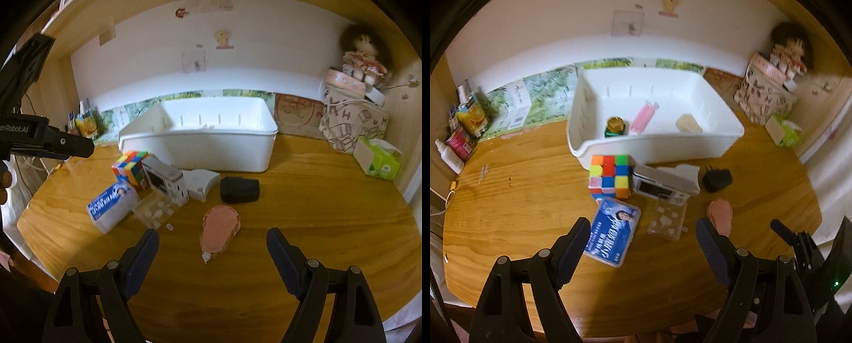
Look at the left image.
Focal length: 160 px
Work out how far point (x=244, y=209) is from the camera's viewpoint. Give it in cm. Reply in plain English.
About 23.4 centimeters from the camera.

What's the camera depth reading for the pink tape dispenser @ (x=220, y=230)? Give it in cm. Reply in plain English.
19.5 centimeters from the camera.

Which is closer to the camera if you compare point (x=200, y=55) and point (x=233, y=135)? Reply in plain English.
Point (x=233, y=135).

Quick one: depth of the black adapter @ (x=239, y=190)? Give it in cm. Reply in plain English.
23.3 centimeters.

